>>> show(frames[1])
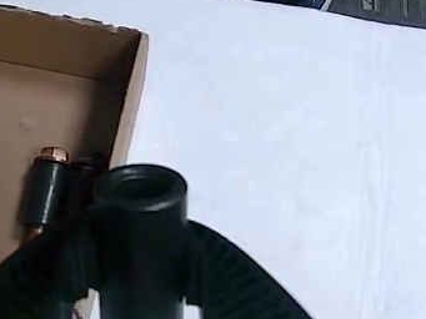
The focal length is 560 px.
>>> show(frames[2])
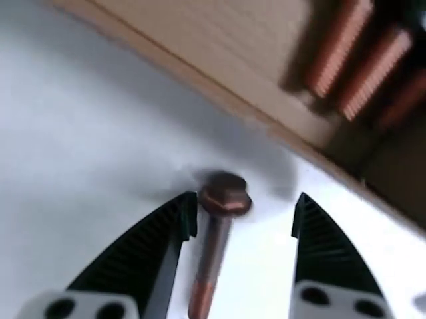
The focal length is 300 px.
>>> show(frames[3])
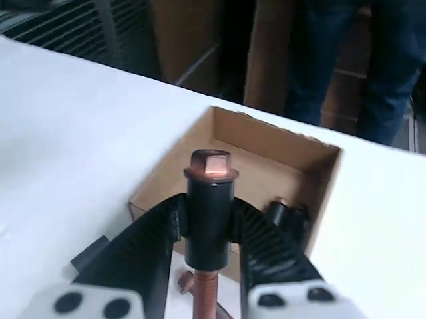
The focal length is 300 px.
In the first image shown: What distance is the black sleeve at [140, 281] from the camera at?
~127 millimetres
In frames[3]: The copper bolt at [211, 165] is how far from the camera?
~121 millimetres
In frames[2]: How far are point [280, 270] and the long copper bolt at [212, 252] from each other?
~39 millimetres
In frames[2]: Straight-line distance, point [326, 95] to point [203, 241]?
~83 millimetres
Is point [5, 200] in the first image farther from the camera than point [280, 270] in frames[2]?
yes
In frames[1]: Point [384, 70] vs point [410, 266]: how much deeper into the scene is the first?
~59 millimetres
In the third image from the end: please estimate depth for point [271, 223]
~314 millimetres
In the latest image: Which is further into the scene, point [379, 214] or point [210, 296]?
point [379, 214]
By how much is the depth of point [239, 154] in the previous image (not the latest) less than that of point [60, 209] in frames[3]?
181 millimetres
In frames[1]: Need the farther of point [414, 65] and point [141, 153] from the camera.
point [414, 65]
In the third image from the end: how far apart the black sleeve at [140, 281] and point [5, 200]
~198 millimetres
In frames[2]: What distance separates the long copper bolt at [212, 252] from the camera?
~133 millimetres
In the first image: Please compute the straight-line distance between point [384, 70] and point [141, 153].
~168 millimetres
